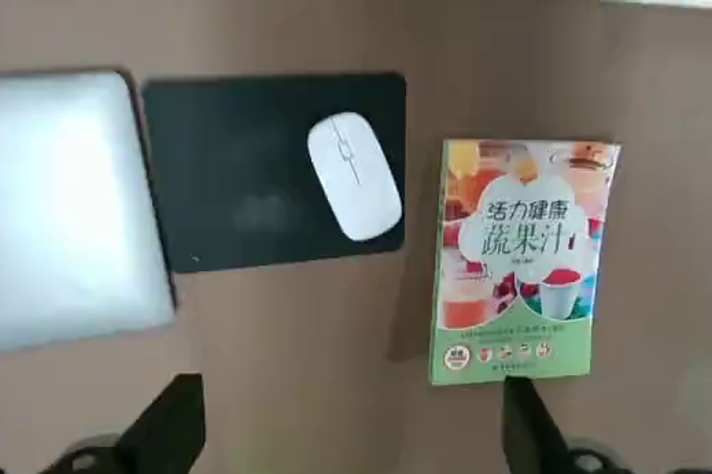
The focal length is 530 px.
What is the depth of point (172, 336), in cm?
46.9
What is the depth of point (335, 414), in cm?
54.5
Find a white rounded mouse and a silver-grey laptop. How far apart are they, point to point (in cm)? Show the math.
White rounded mouse: pixel (350, 165), depth ≈ 43.6 cm
Silver-grey laptop: pixel (55, 256), depth ≈ 41.2 cm
Difference across the image ≈ 24.0 cm
Depth difference = 43.6 - 41.2 = 2.4 cm
Straight-line distance = sqrt(difference across the image^2 + depth difference^2) = sqrt(24.0^2 + 2.4^2) = 24.1 cm
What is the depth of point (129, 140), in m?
0.399
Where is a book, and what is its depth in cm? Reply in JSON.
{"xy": [521, 213], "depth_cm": 50.6}
